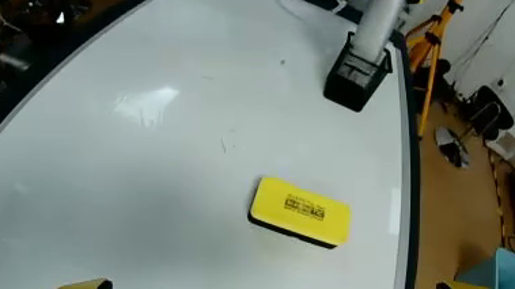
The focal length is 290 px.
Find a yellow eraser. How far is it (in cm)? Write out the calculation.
Pixel: (287, 209)
Edge pixels: (254, 197), (348, 228)
Apparent span = √((348 − 254)² + (228 − 197)²) = 99 px
Real span ≈ 10.9 cm
Distance from the camera = focal length × real span ÷ apparent span = 290 × 10.9 ÷ 99 = 31.9 cm
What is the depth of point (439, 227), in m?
1.425
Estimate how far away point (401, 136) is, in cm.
46.8
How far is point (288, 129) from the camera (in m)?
0.400
